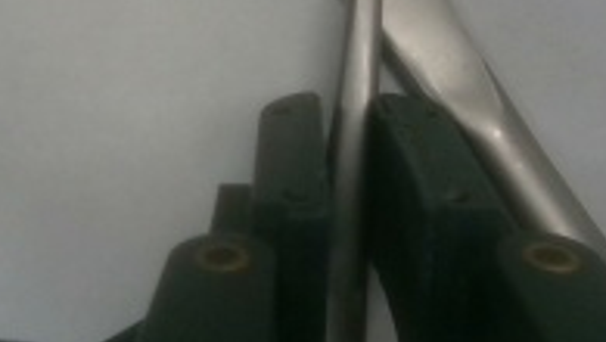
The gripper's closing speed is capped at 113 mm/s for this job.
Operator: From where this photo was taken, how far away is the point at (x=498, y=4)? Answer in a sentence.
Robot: The estimated depth of the point at (x=498, y=4) from the camera is 11.3cm.
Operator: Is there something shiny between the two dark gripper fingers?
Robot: Yes, there is.
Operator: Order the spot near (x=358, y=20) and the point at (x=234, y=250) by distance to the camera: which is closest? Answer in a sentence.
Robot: Of the spot near (x=358, y=20) and the point at (x=234, y=250), the shallower in depth is the point at (x=234, y=250).
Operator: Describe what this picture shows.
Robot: A dark gripper is around a slim silver piece, with another silver utensil-like piece crossing behind it on a plain pale surface.
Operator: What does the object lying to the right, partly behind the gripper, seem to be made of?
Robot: It seems to be made of metal.
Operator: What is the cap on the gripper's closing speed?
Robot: The closing speed is capped at 113 mm/s.
